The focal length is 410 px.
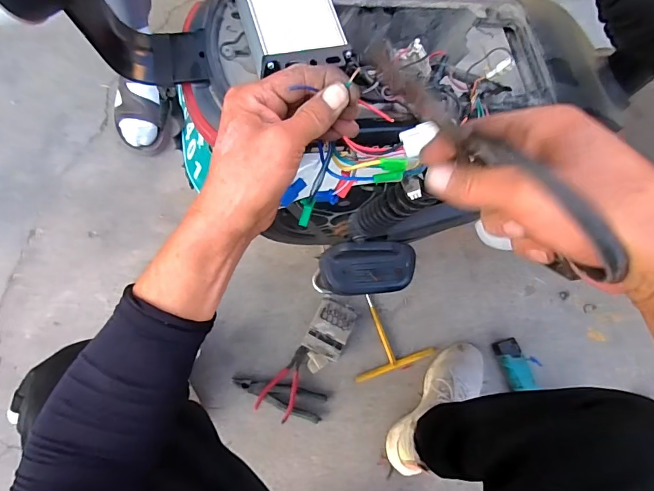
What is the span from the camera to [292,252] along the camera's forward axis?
0.883 metres

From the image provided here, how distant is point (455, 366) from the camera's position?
81.2 centimetres

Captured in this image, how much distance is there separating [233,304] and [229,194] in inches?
25.23

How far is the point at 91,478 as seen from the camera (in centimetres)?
25.6

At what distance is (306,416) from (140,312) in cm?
61.1

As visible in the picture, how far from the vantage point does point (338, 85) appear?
272 millimetres

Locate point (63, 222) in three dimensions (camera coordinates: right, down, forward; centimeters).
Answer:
(-59.4, -5.3, 88.9)

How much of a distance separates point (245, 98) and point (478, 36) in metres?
0.285

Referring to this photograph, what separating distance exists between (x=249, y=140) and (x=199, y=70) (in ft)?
0.427

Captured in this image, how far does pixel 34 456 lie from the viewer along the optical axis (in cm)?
25.6

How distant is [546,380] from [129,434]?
87.6 cm

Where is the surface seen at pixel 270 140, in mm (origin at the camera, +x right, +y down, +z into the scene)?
(-35, -65, 249)

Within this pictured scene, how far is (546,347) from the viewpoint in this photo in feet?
2.879

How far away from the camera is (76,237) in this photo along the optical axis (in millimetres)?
870

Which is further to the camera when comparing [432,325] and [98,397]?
[432,325]

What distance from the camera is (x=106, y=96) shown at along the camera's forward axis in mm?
967

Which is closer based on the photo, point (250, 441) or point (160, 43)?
point (160, 43)

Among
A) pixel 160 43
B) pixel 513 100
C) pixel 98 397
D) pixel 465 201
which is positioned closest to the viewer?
pixel 465 201

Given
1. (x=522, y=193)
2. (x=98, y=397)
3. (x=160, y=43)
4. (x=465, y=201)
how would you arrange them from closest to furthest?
1. (x=522, y=193)
2. (x=465, y=201)
3. (x=98, y=397)
4. (x=160, y=43)

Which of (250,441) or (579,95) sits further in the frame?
(250,441)

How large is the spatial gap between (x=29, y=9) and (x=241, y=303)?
0.708 meters

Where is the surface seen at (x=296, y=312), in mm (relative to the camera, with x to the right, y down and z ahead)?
(-67, 143, 871)

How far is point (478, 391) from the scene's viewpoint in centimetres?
82.9
